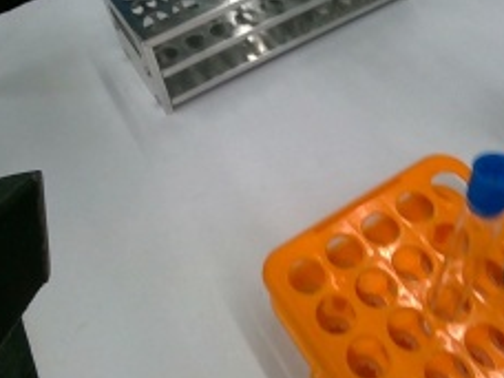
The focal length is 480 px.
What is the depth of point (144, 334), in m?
0.273
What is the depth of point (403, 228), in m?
0.235
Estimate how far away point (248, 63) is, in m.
0.387
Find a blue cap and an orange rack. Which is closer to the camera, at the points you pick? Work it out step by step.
Blue cap: pixel (498, 173), depth ≈ 15.5 cm
Orange rack: pixel (489, 365), depth ≈ 19.4 cm
Depths: 15.5 < 19.4
Closer: blue cap
